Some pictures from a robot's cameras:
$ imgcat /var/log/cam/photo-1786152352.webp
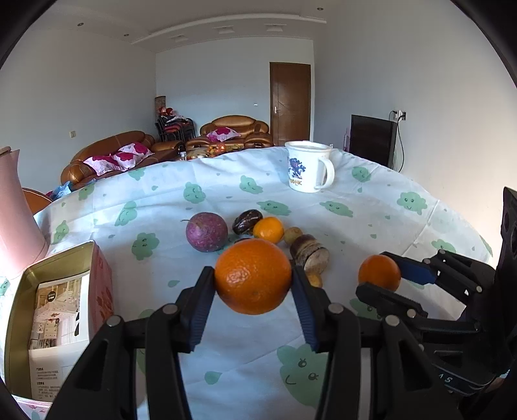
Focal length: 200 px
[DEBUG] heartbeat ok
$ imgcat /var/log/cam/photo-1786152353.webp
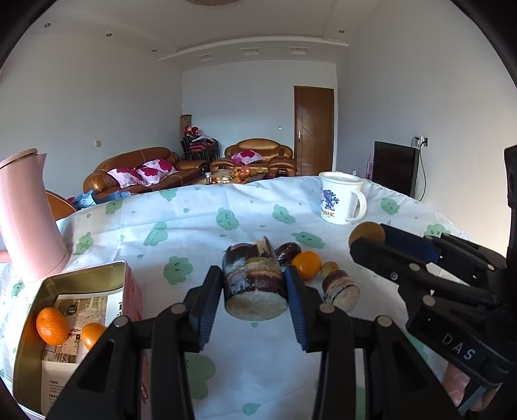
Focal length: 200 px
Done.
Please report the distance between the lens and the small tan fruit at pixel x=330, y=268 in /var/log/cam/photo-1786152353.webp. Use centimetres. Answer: Looks like 23.2 centimeters.
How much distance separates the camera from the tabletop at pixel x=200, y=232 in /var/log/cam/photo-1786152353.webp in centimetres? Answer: 35.3 centimeters from the camera.
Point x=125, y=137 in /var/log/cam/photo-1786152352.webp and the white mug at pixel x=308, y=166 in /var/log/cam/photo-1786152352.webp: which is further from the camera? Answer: Point x=125, y=137 in /var/log/cam/photo-1786152352.webp is the more distant one.
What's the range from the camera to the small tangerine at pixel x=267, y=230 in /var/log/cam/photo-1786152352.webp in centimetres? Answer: Estimated at 24.2 centimeters.
